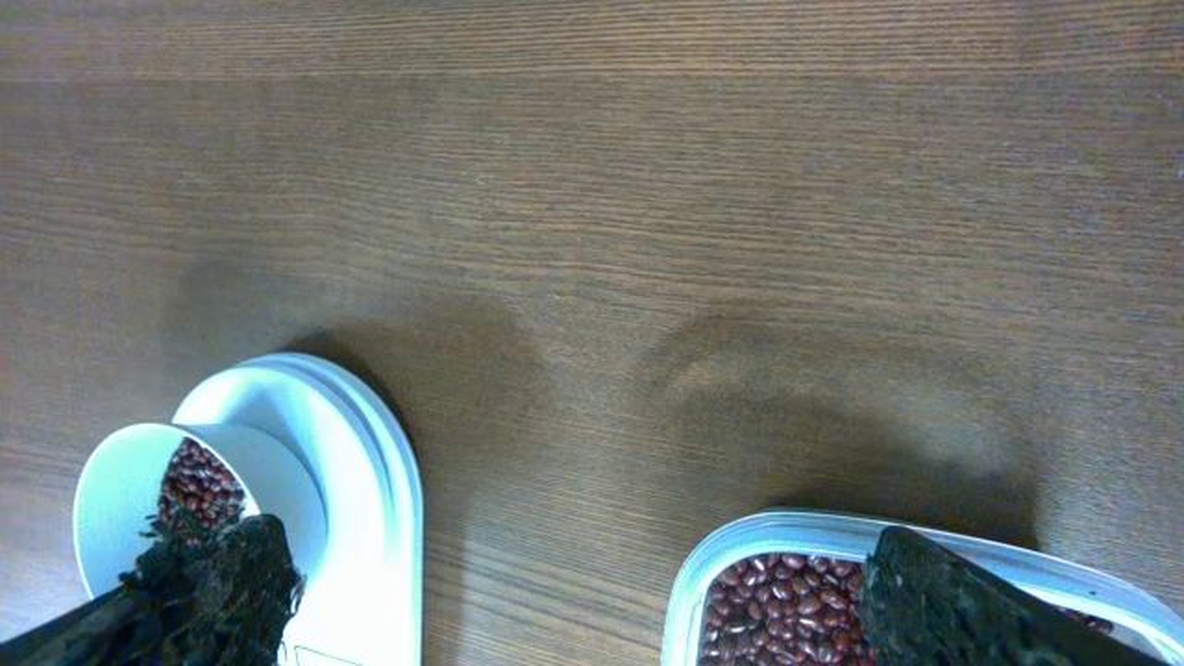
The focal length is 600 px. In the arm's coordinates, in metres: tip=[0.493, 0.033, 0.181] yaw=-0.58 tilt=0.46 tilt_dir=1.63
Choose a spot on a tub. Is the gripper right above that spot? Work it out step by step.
Tub: pixel (731, 565)
Where the gripper would land: (704, 382)
Error right in the image ≈ 0.018 m
Error up in the image ≈ -0.053 m
Image right, in the arm's axes = (cos(yaw), sin(yaw)) = (cos(-0.58), sin(-0.58)) = (0.836, -0.548)
Image up, in the arm's axes = (-sin(yaw), cos(yaw)) = (0.548, 0.836)
Move = error right * image right + error up * image up = 0.018 * (0.836, -0.548) + (-0.053) * (0.548, 0.836) = (-0.014, -0.054) m
Goal = tip + move = (0.493, 0.033) + (-0.014, -0.054) = (0.479, -0.021) m
Distance to move = sqrt((-0.014)^2 + (-0.054)^2) = 0.056 m
Lined up (within 0.02 m)? 0.056 >= 0.02, so no
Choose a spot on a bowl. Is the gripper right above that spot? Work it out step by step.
Bowl: pixel (115, 500)
Where the gripper would land: (704, 382)
Error right in the image ≈ -0.277 m
Error up in the image ≈ -0.063 m
Image right, in the arm's axes = (cos(yaw), sin(yaw)) = (cos(-0.58), sin(-0.58)) = (0.836, -0.548)
Image up, in the arm's axes = (-sin(yaw), cos(yaw)) = (0.548, 0.836)
Move = error right * image right + error up * image up = -0.277 * (0.836, -0.548) + (-0.063) * (0.548, 0.836) = (-0.266, 0.099) m
Goal = tip + move = (0.493, 0.033) + (-0.266, 0.099) = (0.227, 0.132) m
Distance to move = sqrt((-0.266)^2 + 0.099^2) = 0.284 m
Lined up (within 0.02 m)? 0.284 >= 0.02, so no
